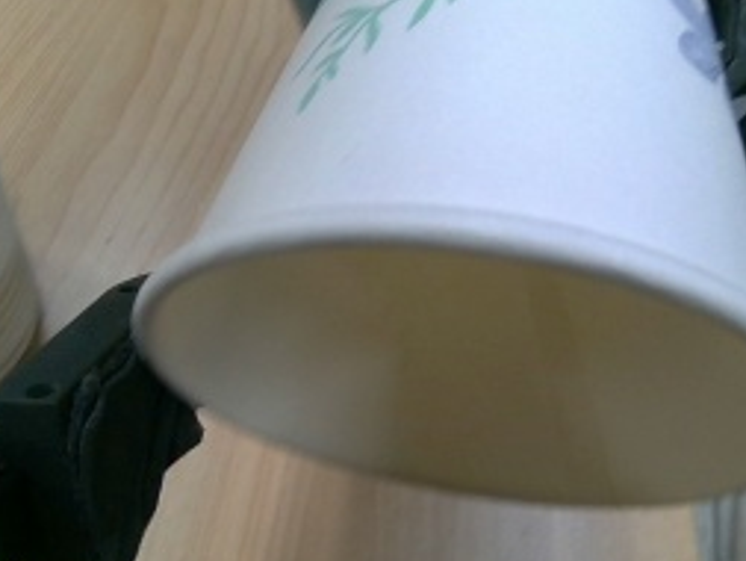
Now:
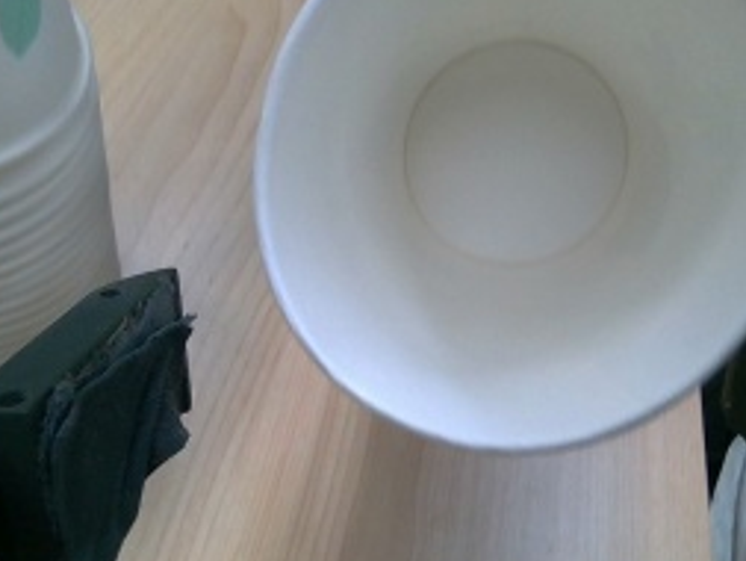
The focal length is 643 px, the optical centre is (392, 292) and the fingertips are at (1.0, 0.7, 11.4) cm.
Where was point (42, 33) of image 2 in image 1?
out of view
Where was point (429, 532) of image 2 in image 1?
[392, 528]
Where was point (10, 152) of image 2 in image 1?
out of view
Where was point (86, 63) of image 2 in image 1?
out of view
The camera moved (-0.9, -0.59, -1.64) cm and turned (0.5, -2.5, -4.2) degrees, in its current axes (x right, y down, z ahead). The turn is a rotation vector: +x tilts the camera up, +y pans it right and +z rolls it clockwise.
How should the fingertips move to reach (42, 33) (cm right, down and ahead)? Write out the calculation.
Match in image 1: out of view, so can't triangulate
Depth ≈ 11.8 cm
Right of the camera = (x − centre x) × depth ÷ focal length = (42 − 392) × 11.8 ÷ 643 = -6.4 cm
Down from the camera = (y − centre y) × depth ÷ focal length = (33 − 292) × 11.8 ÷ 643 = -4.8 cm
From the fingertips = (right, down, depth) − fingertips = (-6.4, -4.8, 11.8) − (1.0, 0.7, 11.4) = (-7.4, -5.5, 0.4) cm
Between the fingers? no
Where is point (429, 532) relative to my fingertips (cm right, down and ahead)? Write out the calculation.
Match in image 1: (392, 528)
Lens distortion: small
With the camera's turn undone = (392, 528) rotated by (-0.5, 2.5, 4.2) degrees = (403, 535)
Disparity in x = 403 − 429 = -26 px
Pixels from centre = 403 − 392 = 11 px
Depth = (focal length × move right − pixels from centre × move ahead) ÷ disparity = (643 × (-0.9) − 11 × (-1.64)) ÷ (-26) = (-578.7 − (-18.04)) ÷ (-26) = -560.66 ÷ (-26) = 21.6 cm
Right of the camera = (x − centre x) × depth ÷ focal length = (429 − 392) × 21.6 ÷ 643 = 1.2 cm
Down from the camera = (y − centre y) × depth ÷ focal length = (532 − 292) × 21.6 ÷ 643 = 8.1 cm
From the fingertips = (right, down, depth) − fingertips = (1.2, 8.1, 21.6) − (1.0, 0.7, 11.4) = (0.2, 7.4, 10.2) cm
Between the fingers? no
